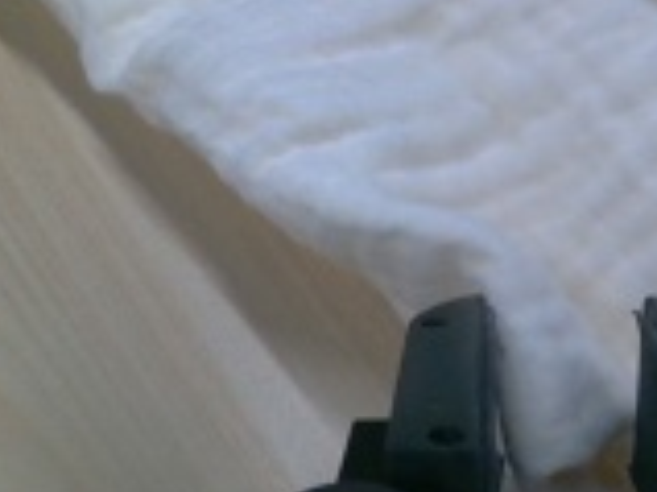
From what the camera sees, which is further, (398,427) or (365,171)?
(365,171)

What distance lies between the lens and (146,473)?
0.139 meters

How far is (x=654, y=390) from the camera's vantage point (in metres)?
0.084

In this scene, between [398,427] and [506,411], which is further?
[506,411]

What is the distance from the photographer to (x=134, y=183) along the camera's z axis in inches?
6.78

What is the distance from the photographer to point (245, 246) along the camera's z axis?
158 millimetres

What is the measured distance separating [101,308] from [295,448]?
0.044 metres

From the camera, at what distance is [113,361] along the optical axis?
151 millimetres

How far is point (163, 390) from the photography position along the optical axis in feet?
0.479

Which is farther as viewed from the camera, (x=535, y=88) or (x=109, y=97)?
(x=109, y=97)

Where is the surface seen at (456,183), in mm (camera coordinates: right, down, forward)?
(18, -8, 123)

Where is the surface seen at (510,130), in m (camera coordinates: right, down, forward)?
(0.026, -0.016, 0.127)

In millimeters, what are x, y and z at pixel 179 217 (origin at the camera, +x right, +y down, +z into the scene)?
(-25, -5, 165)

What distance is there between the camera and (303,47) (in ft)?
0.494

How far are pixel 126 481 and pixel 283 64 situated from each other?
2.71 inches

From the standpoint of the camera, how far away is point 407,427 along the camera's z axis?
0.248 feet

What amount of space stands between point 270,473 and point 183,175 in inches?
2.41

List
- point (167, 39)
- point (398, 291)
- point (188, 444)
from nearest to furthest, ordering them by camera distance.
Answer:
point (398, 291), point (188, 444), point (167, 39)

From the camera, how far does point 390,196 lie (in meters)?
0.122

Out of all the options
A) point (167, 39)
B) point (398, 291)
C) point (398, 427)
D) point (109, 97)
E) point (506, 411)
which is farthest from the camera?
point (109, 97)

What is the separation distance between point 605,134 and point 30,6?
0.442 ft

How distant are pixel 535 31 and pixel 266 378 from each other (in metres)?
0.069

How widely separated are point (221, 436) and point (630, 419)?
0.221ft
